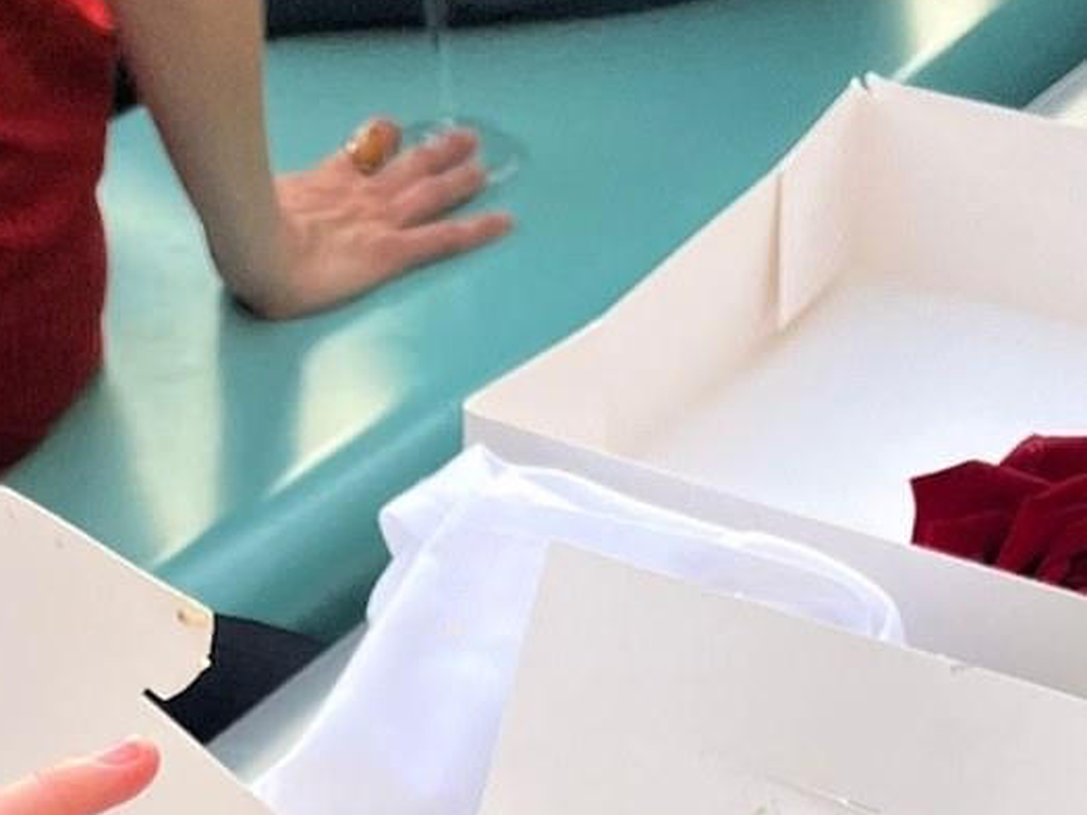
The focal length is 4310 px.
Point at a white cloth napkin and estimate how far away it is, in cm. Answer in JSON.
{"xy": [478, 631], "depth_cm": 108.6}
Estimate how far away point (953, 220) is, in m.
1.305
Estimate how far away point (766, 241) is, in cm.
126.7
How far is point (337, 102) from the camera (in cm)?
127.2
